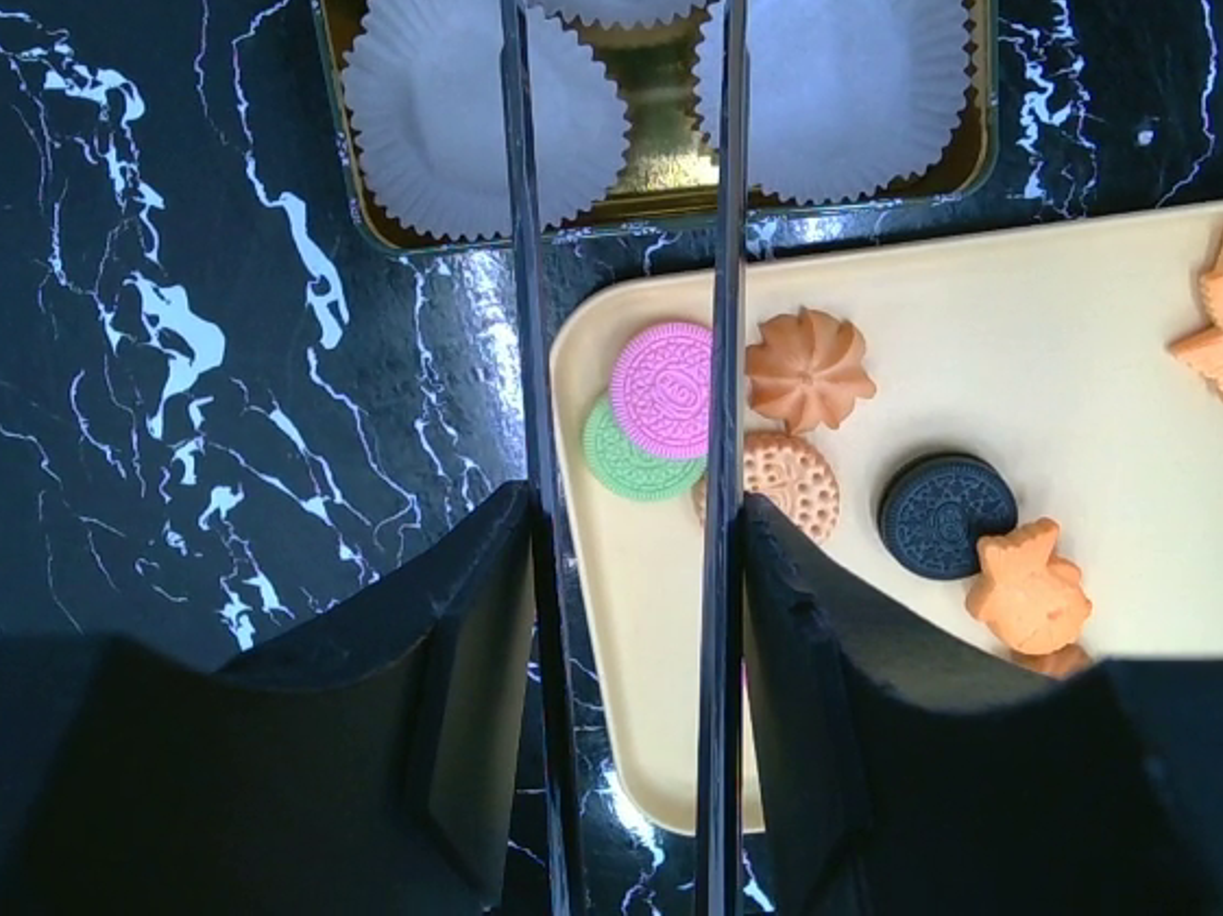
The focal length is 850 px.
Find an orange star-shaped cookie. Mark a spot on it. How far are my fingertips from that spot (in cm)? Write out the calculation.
Where the fingertips would meet: pixel (639, 511), depth ~ 14.9 cm
Orange star-shaped cookie: pixel (1027, 598), depth ~ 28.5 cm
Forward = object depth - fingertip depth = 28.5 - 14.9 = 13.6 cm
Right of the fingertips ~ 12.9 cm
Down from the fingertips ~ 4.8 cm
Straight-line distance = sqrt(forward**2 + right**2 + down**2) = sqrt(13.6**2 + 12.9**2 + 4.8**2) = 19.3 cm
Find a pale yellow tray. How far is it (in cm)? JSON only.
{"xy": [1019, 343], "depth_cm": 28.3}
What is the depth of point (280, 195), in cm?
27.5
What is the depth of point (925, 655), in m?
0.078
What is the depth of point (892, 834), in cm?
6.2
